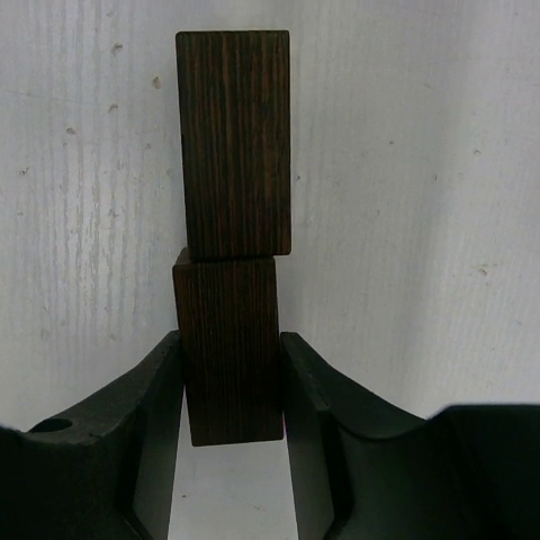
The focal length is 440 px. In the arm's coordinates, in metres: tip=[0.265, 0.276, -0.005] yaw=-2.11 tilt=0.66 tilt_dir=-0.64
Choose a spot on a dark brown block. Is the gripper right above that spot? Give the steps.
Dark brown block: at (234, 87)
Spot straight below the gripper: (235, 330)
Offset right in the picture ≈ -0.001 m
Offset up in the picture ≈ 0.074 m
Picture right, in the arm's axes = (cos(yaw), sin(yaw)) = (cos(-2.11), sin(-2.11)) = (-0.513, -0.858)
Picture up, in the arm's axes = (-sin(yaw), cos(yaw)) = (0.858, -0.513)
Move = offset right × picture right + offset up × picture up = -0.001 × (-0.513, -0.858) + 0.074 × (0.858, -0.513) = (0.064, -0.037) m
Goal = tip + move = (0.265, 0.276) + (0.064, -0.037) = (0.329, 0.239) m
Length of the move = √(0.064² + (-0.037)²) = 0.074 m
Lined up (within 0.02 m)? 0.074 ≥ 0.02, so no
